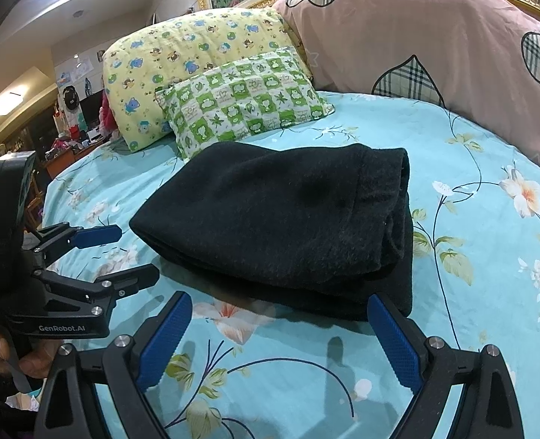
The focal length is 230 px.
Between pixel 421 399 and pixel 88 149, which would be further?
pixel 88 149

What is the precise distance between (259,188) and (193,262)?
0.271 feet

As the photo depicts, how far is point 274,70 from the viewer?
451 millimetres

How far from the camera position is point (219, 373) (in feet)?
0.446

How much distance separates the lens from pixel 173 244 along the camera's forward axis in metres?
0.179

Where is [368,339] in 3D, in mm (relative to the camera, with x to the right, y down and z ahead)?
(69, 85, 137)

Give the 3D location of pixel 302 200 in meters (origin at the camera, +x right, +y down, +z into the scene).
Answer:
(0.025, -0.015, 0.172)

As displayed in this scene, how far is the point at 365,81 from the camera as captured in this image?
44.5cm

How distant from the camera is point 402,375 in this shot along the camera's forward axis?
2.49 inches

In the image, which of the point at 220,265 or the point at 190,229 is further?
the point at 190,229

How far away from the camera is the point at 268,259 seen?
6.10 inches

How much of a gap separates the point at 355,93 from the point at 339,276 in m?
0.528

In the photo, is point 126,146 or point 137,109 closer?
point 137,109

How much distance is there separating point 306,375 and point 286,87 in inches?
19.85

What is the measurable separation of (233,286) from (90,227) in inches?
12.58

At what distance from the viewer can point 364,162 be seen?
5.93 inches

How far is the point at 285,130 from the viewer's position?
454 millimetres

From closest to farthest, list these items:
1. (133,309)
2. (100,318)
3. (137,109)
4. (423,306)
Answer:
(100,318) < (423,306) < (133,309) < (137,109)

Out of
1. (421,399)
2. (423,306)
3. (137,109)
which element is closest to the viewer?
(421,399)

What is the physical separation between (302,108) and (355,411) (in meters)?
0.510

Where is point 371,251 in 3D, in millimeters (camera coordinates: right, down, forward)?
(53, 17, 112)

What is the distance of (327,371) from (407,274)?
0.277 ft

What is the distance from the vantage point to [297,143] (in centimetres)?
39.4
